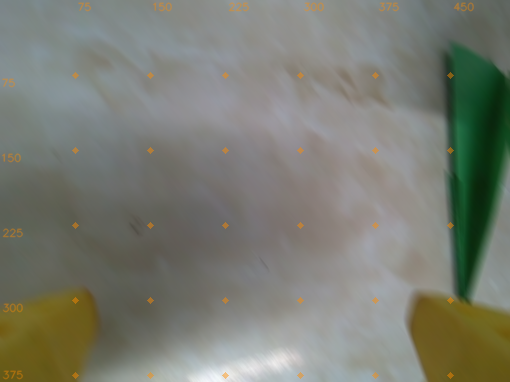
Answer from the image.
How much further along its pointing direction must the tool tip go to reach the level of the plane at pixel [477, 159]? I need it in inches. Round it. ~6 in
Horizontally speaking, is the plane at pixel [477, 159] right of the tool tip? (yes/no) yes
